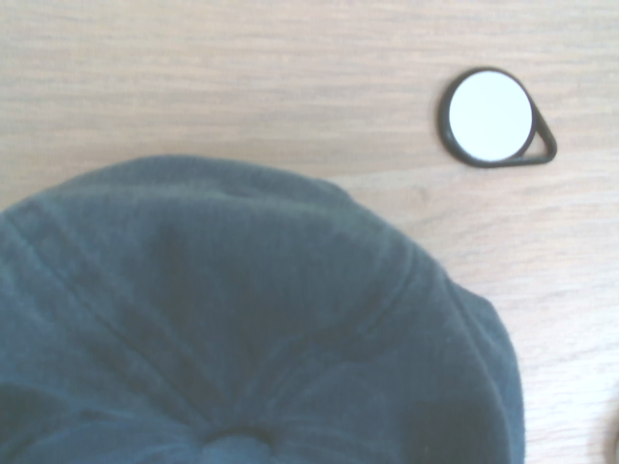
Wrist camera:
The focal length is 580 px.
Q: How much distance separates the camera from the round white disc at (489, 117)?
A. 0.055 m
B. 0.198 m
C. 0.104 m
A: B
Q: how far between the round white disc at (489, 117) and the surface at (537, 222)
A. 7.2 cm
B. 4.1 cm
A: B
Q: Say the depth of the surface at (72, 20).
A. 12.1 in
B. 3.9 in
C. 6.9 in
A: C
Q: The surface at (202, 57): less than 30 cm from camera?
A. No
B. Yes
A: B
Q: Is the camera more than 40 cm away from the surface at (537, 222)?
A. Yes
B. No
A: B
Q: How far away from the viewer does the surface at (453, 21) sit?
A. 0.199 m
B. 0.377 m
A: A
